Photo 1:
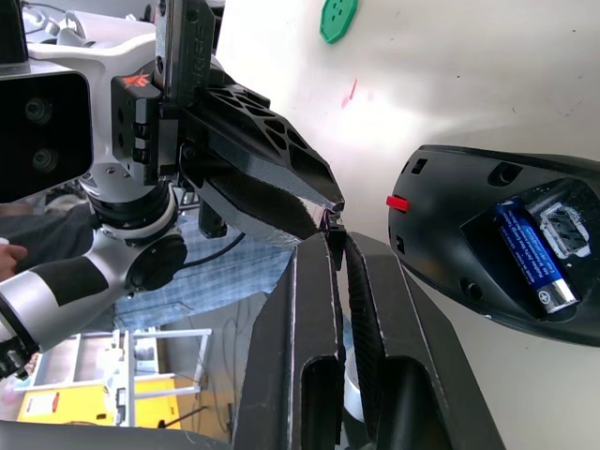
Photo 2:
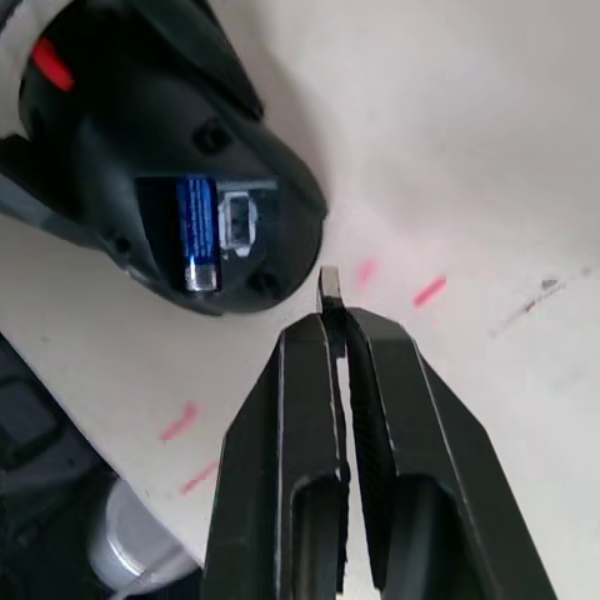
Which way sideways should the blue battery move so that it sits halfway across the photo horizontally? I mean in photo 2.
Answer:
Right.
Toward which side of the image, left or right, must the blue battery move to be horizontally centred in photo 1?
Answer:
Left.
